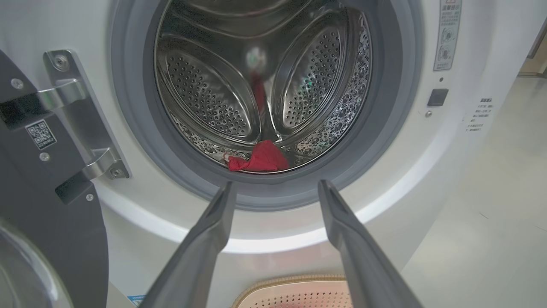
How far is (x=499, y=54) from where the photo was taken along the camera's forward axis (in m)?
0.21

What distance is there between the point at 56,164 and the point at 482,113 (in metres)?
0.45

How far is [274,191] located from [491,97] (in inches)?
11.49

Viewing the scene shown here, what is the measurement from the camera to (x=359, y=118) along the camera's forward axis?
295mm

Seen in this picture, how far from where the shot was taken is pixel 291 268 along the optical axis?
37.1 cm

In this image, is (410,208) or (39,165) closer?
(39,165)

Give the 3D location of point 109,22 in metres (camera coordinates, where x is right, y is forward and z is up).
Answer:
(-0.136, 0.166, 0.105)

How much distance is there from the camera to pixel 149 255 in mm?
300

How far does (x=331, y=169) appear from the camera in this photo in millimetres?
308

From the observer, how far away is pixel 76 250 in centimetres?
17.7

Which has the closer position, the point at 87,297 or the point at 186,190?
the point at 87,297

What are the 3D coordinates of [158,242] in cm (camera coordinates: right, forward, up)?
(-15.9, 28.7, -12.8)

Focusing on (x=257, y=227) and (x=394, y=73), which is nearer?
(x=394, y=73)

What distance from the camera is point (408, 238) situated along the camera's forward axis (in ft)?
1.23

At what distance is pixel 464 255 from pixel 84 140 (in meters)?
0.83

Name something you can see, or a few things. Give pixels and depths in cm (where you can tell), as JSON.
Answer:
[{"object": "door hinge", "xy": [85, 124], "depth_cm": 19.7}, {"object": "steel drum", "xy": [263, 128]}]

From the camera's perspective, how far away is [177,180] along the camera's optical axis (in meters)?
0.26

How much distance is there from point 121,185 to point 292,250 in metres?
0.26
